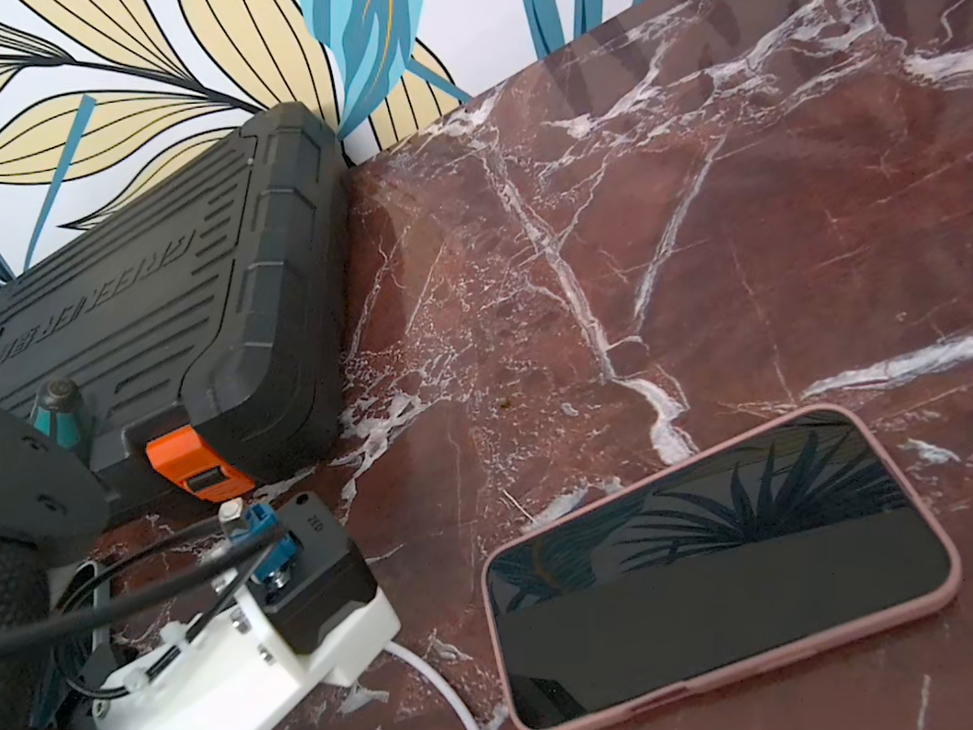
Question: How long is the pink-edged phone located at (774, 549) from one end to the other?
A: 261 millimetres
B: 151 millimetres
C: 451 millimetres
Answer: B

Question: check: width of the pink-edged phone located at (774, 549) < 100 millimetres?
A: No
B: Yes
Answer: B

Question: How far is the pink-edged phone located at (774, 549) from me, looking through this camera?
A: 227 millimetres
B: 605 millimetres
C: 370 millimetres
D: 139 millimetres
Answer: A

